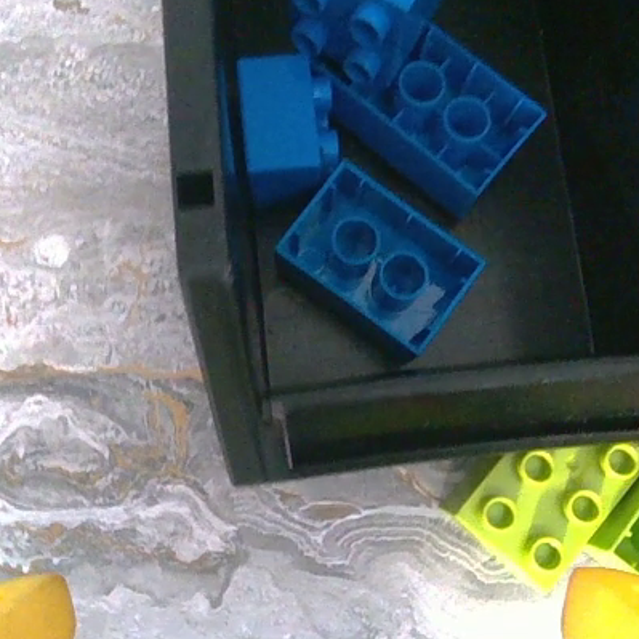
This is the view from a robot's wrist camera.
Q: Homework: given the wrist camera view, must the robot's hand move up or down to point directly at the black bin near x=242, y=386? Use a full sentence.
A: Judging by the wrist camera, the tool tip reaches alignment with the black bin near x=242, y=386 by moving up.
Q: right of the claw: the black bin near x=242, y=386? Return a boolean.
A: False
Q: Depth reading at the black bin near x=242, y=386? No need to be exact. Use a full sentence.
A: Along the camera's viewing axis, the black bin near x=242, y=386 is 13 centimetres out.
